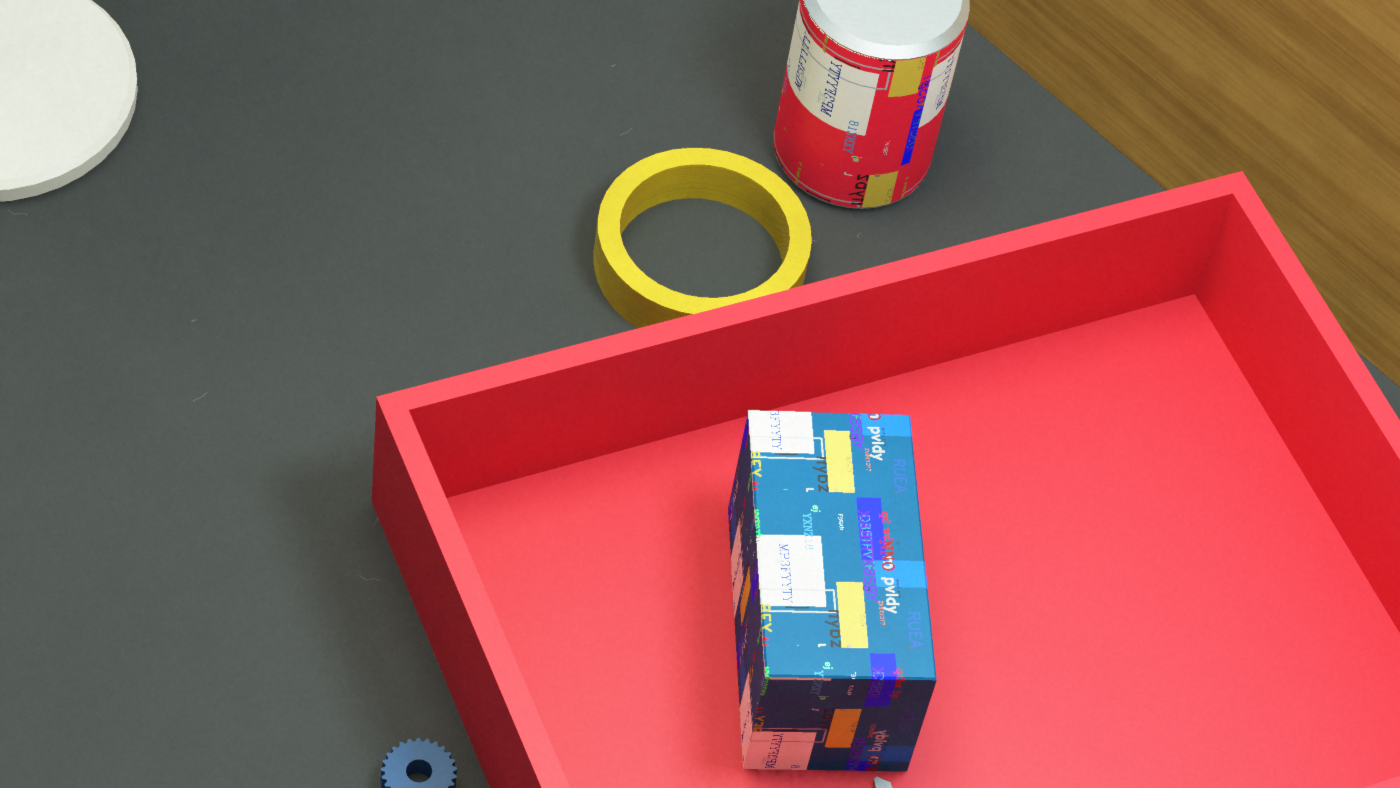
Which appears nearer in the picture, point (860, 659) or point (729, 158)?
point (860, 659)

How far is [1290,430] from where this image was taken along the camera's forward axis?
1403mm

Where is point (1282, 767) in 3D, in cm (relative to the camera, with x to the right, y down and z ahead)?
(23.9, 15.3, 131.2)

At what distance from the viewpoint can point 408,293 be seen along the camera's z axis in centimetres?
141.0

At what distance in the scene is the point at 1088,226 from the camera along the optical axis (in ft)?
4.519

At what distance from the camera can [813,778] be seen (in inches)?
50.59

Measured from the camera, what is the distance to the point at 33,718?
126.6 cm

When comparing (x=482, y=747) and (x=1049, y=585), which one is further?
(x=1049, y=585)

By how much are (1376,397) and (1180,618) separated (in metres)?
0.124

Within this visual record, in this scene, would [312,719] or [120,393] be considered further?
[120,393]

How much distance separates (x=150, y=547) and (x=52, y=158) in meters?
0.202

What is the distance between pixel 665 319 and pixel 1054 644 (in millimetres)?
222

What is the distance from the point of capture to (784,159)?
1465 mm

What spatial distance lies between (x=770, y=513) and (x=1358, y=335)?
737 millimetres

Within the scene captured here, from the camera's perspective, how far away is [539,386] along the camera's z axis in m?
1.305

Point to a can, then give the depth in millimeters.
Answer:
(866, 96), 1400 millimeters

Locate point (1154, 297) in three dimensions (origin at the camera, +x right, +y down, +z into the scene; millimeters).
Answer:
(205, -44, 1443)

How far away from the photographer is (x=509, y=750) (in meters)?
1.221
